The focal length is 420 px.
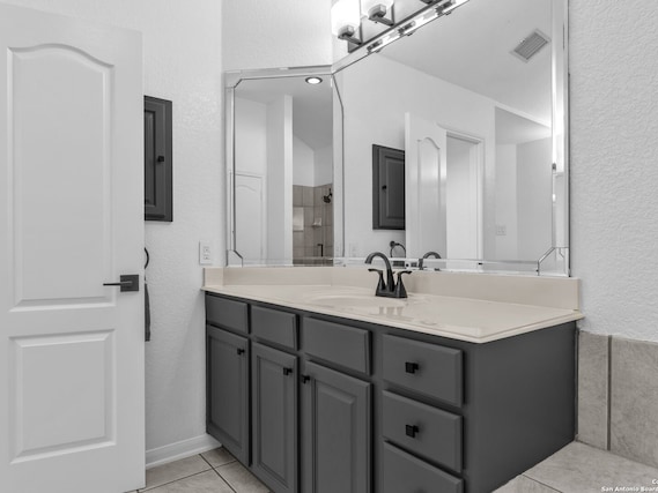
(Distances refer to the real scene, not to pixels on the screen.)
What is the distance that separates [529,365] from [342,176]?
5.12 feet

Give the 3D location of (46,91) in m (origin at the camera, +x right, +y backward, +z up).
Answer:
(-1.20, -1.77, 0.66)

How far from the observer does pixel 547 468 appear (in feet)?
3.73

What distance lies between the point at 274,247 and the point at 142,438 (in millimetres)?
1153

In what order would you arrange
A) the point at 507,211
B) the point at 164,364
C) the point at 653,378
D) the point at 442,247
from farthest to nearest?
the point at 164,364, the point at 442,247, the point at 507,211, the point at 653,378

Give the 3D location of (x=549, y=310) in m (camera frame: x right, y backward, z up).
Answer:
(0.73, -1.38, -0.21)

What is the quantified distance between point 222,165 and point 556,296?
72.8 inches

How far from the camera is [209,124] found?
7.85 ft

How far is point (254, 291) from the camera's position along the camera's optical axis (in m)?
2.08

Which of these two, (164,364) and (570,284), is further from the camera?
(164,364)

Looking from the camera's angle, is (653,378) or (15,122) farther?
(15,122)

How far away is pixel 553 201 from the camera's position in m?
1.42

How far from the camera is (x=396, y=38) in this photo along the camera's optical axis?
6.85 feet

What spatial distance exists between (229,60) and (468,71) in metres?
1.41

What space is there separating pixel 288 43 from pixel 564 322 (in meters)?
2.13

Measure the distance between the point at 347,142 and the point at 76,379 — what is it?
5.85 ft

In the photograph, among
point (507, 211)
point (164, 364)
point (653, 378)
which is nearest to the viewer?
point (653, 378)

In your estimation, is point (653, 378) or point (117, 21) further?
point (117, 21)

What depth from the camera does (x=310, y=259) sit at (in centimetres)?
243

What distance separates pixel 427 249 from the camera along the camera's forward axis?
196 centimetres

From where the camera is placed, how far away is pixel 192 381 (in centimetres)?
232

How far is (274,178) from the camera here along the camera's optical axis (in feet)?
8.00

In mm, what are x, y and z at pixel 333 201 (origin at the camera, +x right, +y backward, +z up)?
(27, -2451, 265)
